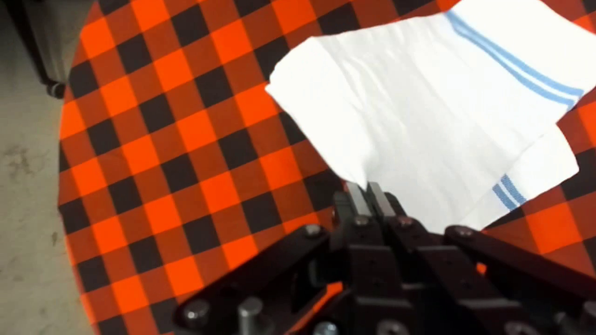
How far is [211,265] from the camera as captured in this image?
0.43 metres

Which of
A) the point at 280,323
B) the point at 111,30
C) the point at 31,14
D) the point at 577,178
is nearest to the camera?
the point at 280,323

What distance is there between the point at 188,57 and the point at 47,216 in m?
1.37

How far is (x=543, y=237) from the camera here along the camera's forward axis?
351 mm

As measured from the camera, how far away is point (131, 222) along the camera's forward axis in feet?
1.47

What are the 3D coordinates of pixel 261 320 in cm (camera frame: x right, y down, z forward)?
(-1.0, 3.9, 8.8)

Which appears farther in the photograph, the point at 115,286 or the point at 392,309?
the point at 115,286

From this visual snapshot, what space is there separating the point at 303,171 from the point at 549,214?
25.9 centimetres

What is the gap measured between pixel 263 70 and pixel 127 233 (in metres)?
0.28

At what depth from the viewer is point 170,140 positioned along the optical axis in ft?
1.41

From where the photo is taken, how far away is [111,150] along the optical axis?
0.45m

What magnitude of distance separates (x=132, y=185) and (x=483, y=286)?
1.450 feet

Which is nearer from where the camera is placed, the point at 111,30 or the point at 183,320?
the point at 183,320

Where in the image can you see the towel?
(433,93)

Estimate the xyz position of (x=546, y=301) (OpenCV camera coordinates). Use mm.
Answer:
(72, 39, 99)

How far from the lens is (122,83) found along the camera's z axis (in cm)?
43.9

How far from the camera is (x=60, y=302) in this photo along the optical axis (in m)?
1.42

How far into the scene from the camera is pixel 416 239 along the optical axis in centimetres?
11.8
